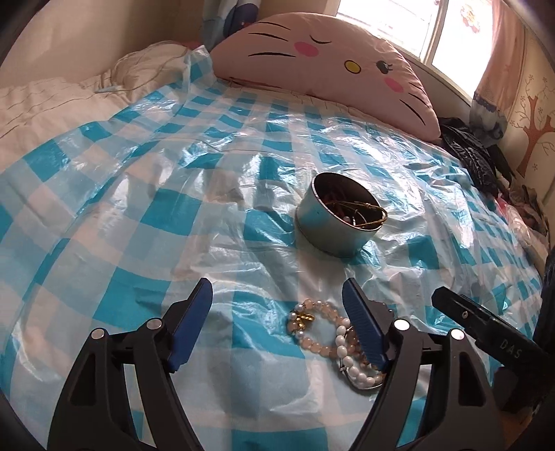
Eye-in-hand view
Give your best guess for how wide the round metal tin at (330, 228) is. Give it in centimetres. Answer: 8.7 centimetres.
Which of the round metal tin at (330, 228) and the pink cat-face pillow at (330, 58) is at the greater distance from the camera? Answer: The pink cat-face pillow.
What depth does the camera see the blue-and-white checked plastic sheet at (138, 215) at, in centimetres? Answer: 19.1 centimetres.
